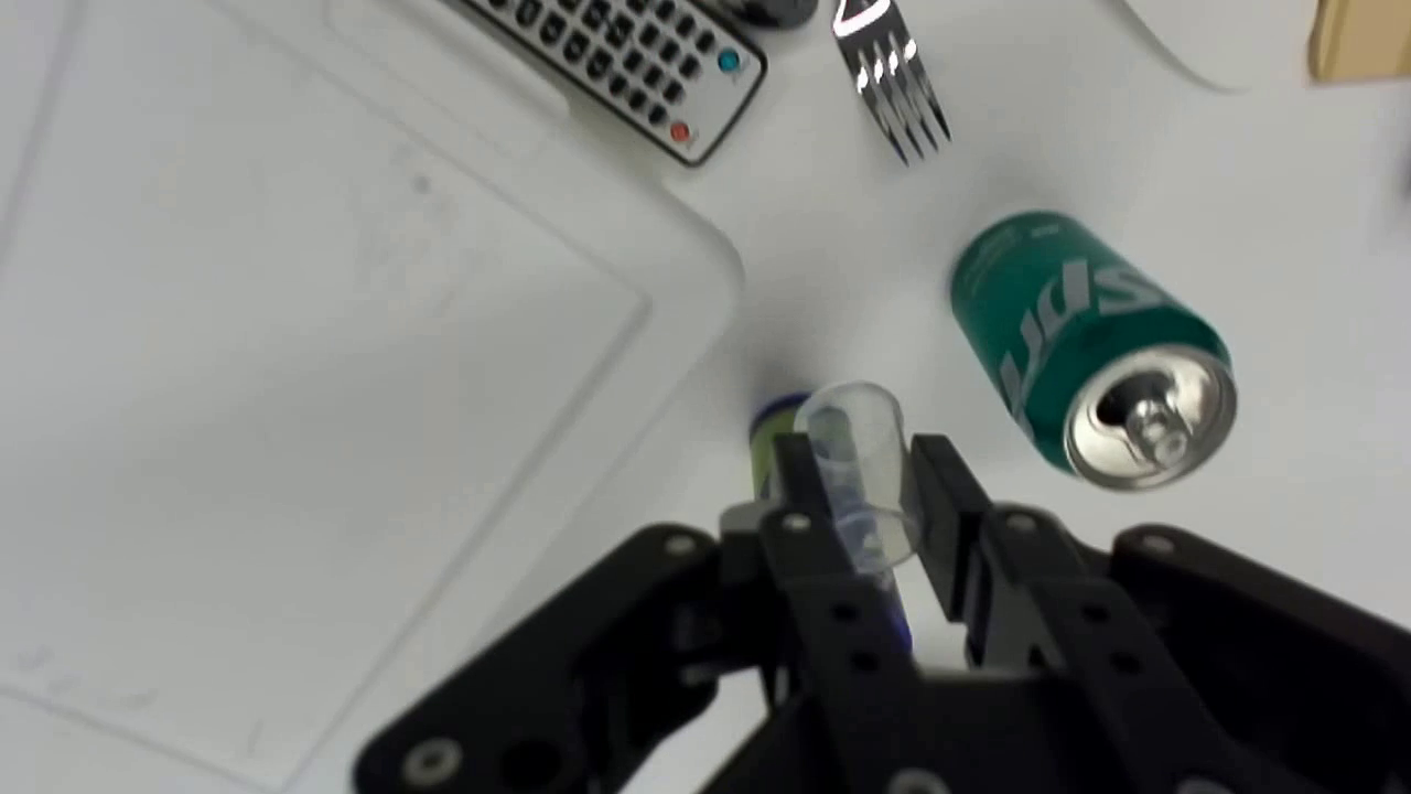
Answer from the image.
> Pulling the green can at (1105, 360) toward the side edge of the photo it's farthest from: right or left?
left
> Of the two upright gridlines in a rule-of-thirds overlay, which one, left or right, is more distant from the green can at (1105, 360)?
left
> If you spun the picture half a turn, which of the remote at (648, 53) or the green can at (1105, 360) would sit lower in the frame?
the remote
> If the picture were rotated 270 degrees clockwise, would the remote at (648, 53) appear above or below the fork at (894, 100)?
below
